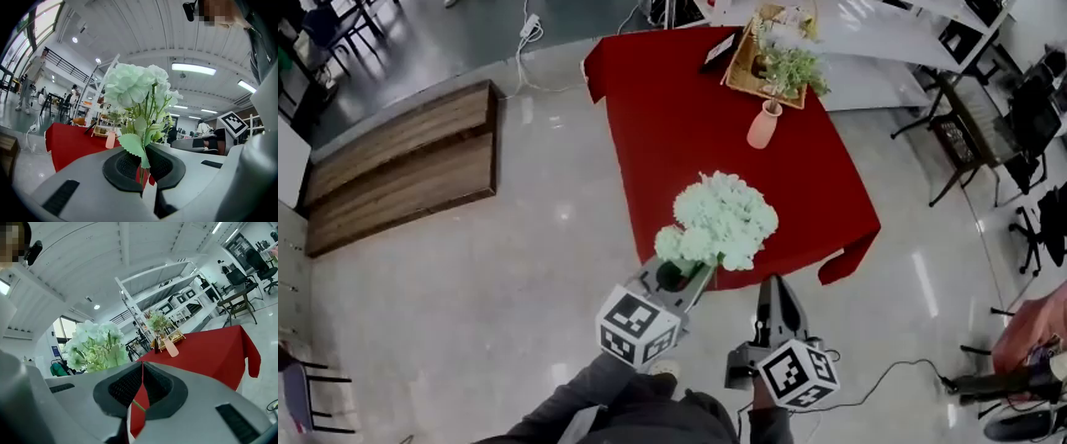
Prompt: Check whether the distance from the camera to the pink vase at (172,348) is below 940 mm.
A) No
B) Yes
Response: B

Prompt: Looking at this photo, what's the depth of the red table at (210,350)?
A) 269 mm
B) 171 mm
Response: A

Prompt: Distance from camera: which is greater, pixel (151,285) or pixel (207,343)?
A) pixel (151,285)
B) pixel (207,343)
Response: A

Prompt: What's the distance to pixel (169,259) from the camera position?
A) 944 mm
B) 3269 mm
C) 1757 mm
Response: C

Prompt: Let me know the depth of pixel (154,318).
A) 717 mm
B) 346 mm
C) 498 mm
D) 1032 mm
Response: C

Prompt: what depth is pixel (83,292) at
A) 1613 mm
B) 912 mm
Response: A

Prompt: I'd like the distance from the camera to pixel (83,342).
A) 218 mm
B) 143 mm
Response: B

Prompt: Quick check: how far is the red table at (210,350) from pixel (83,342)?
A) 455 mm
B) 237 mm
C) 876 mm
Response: A

